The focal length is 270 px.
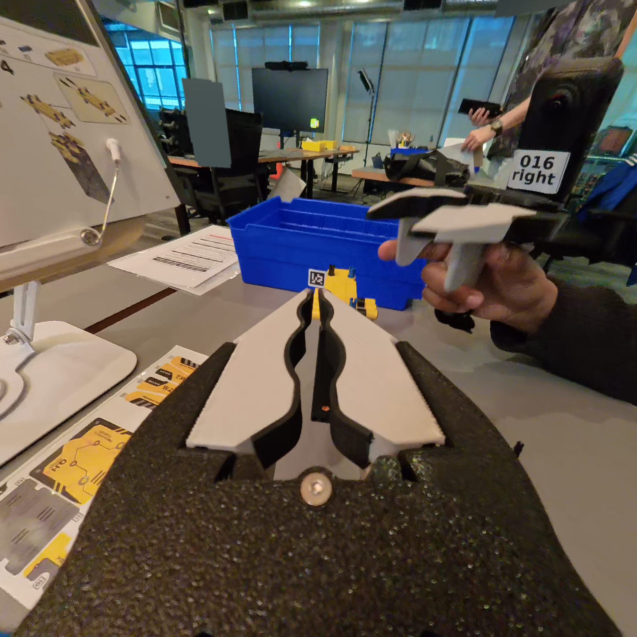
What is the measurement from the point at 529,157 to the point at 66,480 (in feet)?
1.398

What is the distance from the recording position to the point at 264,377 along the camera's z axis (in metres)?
0.082

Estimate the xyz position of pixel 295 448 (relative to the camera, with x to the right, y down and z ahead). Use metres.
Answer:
(-0.019, 0.107, 0.221)

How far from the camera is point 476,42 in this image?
16.047ft

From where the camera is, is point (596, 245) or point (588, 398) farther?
point (596, 245)

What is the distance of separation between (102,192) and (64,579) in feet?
0.843

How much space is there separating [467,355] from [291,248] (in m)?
0.273

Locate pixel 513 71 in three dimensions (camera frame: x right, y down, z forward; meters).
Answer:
(3.518, -4.452, 4.824)

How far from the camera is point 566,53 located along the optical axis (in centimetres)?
118.7

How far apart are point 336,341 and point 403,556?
0.209 feet

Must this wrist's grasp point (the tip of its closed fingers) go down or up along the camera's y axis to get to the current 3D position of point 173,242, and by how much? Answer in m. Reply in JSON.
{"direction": "up", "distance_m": 0.148}

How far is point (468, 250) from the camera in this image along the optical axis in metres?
0.176

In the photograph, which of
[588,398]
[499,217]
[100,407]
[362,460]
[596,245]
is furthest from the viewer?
[596,245]

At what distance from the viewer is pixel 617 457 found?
0.235 metres

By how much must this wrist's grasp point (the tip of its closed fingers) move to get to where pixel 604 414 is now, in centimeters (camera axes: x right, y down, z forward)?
(29.1, 11.2, 11.9)

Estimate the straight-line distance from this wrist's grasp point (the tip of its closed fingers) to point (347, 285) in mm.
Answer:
42

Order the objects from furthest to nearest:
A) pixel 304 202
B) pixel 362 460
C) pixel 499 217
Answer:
pixel 304 202
pixel 499 217
pixel 362 460

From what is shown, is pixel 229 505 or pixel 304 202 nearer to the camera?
pixel 229 505

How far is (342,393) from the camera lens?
3.02 inches

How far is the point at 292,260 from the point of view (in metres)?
0.397

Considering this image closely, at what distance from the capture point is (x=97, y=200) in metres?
0.209

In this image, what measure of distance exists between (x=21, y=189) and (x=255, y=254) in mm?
255

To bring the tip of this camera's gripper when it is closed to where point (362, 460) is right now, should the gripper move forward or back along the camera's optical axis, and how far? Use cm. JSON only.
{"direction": "back", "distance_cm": 7.9}

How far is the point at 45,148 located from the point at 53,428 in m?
0.213

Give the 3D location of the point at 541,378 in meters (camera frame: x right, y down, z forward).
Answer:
(0.257, 0.069, 0.308)

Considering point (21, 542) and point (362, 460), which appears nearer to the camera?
point (362, 460)

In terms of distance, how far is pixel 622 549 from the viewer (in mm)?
179
